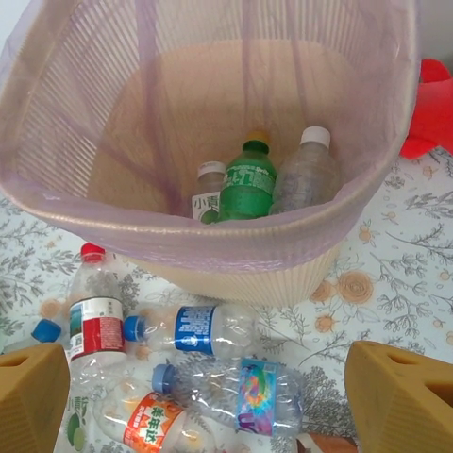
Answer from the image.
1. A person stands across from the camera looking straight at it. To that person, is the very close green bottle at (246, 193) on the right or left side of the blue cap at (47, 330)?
Left.
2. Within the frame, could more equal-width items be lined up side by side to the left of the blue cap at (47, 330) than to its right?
No.
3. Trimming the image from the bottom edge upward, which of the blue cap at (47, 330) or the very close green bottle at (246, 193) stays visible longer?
The very close green bottle.
